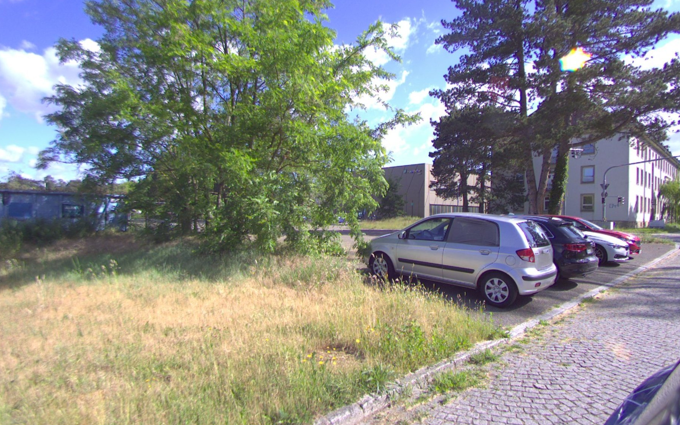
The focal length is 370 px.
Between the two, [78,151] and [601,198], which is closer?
[78,151]

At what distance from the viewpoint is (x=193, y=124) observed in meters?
7.98

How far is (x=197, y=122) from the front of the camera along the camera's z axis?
894 cm

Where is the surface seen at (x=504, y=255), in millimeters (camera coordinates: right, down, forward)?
(2700, 672, 6149)

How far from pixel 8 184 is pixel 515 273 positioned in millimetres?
17585

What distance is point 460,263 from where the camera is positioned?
261 inches

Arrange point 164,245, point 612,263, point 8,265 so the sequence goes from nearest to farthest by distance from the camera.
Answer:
1. point 8,265
2. point 164,245
3. point 612,263

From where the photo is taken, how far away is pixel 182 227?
11328 millimetres

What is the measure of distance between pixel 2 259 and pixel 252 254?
18.4ft

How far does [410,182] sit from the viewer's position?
6727 centimetres

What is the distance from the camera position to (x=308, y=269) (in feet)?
24.3

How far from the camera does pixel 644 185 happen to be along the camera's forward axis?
4899 centimetres

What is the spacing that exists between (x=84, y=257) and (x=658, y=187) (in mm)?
72430

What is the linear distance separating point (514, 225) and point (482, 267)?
0.84 metres

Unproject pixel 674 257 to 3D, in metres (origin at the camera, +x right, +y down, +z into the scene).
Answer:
(12.87, 1.67, 14.52)

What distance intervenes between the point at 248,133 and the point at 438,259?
15.6ft

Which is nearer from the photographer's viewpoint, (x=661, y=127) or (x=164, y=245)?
(x=164, y=245)

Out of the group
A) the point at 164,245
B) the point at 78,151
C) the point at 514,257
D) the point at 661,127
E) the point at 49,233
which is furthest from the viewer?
the point at 661,127

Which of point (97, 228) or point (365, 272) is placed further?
point (97, 228)

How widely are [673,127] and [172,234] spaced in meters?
23.1

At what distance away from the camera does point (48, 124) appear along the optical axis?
33.2 feet

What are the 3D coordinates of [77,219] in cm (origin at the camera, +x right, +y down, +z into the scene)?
(-855, 23, 1208)

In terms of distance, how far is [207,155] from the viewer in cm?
776
